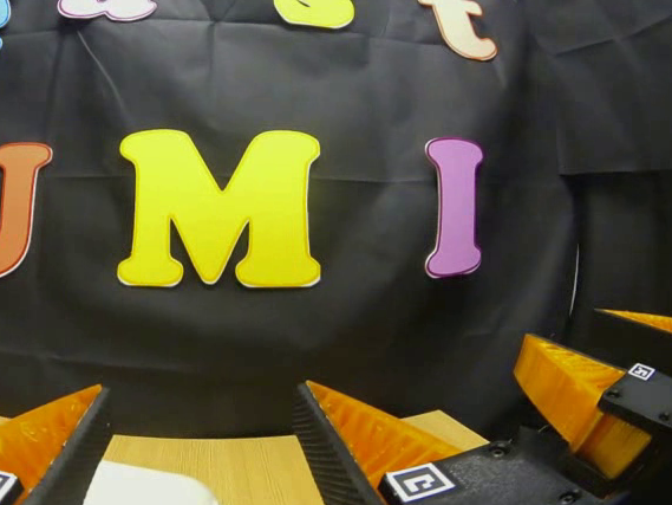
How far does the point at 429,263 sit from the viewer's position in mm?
716

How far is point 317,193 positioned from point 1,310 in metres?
0.596

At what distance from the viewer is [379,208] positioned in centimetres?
67.0

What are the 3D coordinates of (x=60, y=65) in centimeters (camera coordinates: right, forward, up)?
(-46.8, 45.9, 39.2)

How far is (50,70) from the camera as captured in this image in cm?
45.2

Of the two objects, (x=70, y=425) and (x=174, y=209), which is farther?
(x=174, y=209)

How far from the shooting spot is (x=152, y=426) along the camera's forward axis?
543 millimetres

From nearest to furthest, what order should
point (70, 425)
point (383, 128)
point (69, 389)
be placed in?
point (70, 425), point (69, 389), point (383, 128)

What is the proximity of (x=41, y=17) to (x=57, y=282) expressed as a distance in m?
0.620

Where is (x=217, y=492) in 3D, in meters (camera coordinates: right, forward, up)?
(-0.136, 0.435, -0.412)

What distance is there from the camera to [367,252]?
662mm

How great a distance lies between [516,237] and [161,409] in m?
0.811

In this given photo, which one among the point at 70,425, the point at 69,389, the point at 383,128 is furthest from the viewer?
the point at 383,128

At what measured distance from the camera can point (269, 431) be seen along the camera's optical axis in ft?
2.059

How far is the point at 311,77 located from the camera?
625mm

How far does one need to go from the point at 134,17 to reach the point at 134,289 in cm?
58.6

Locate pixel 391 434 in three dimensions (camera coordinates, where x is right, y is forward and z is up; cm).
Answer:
(2.2, 10.6, -6.4)

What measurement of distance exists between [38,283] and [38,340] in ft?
0.375

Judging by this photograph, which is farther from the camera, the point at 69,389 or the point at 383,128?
the point at 383,128

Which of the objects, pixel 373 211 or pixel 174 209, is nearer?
pixel 174 209

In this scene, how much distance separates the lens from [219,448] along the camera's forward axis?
0.555m

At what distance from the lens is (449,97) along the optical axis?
2.434 ft

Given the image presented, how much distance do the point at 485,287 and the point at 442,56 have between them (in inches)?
22.90
